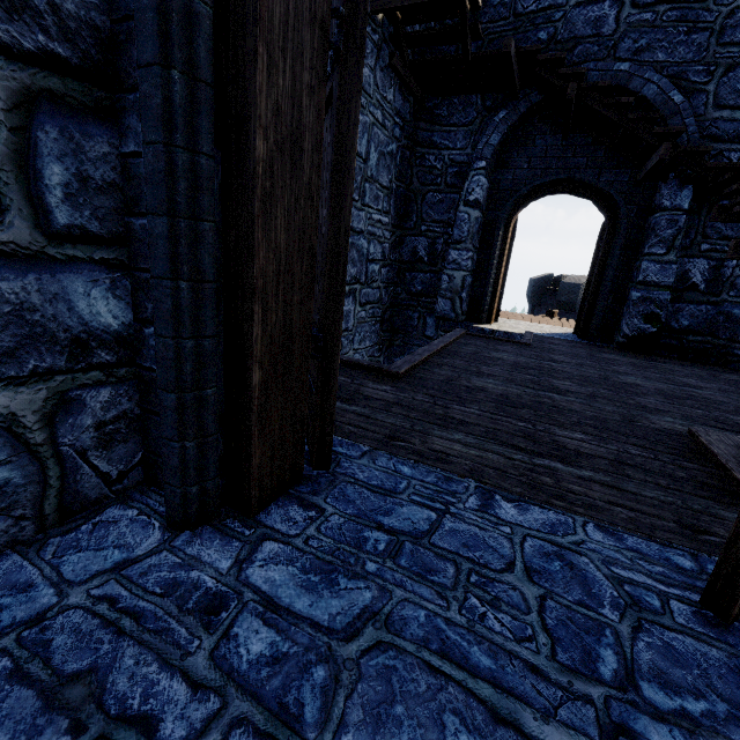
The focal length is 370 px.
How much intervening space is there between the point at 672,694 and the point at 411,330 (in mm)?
7415

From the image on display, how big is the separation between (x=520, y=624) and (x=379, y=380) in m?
2.35

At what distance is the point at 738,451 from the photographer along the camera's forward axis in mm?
2332

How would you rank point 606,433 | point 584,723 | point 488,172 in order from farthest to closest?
point 488,172 → point 606,433 → point 584,723

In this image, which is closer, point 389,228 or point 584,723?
point 584,723

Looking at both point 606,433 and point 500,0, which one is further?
point 500,0

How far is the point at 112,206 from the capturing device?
1286 millimetres

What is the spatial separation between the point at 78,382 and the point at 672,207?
25.2ft

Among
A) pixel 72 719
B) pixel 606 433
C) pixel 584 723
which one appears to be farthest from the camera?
pixel 606 433

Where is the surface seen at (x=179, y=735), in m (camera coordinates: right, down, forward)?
(-0.42, 0.81, 0.81)

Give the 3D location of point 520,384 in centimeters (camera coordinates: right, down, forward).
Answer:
(153, 15, 375)

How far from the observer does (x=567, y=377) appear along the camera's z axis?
13.8 ft

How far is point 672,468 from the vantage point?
2287 millimetres

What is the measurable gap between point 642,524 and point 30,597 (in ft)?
7.69

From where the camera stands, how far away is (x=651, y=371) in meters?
4.95

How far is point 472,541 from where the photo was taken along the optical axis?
1.51 meters

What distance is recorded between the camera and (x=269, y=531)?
56.7 inches

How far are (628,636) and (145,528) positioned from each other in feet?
5.54

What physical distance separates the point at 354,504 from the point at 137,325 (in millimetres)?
1158

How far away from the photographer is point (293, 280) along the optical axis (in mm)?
1410

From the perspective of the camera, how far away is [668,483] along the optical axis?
82.8 inches

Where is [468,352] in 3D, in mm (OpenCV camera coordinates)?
(1324, -240, 4957)
